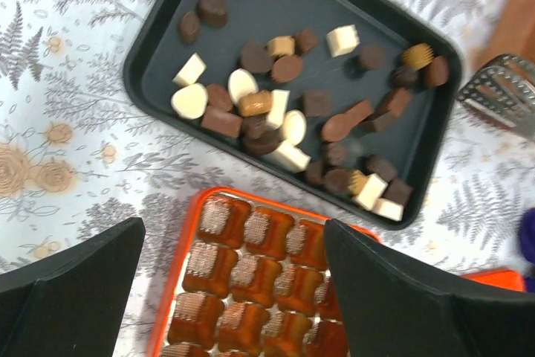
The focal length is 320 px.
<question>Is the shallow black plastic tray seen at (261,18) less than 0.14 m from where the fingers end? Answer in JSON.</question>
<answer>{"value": false}</answer>
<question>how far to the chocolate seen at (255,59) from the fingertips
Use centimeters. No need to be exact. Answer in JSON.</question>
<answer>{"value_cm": 22}</answer>
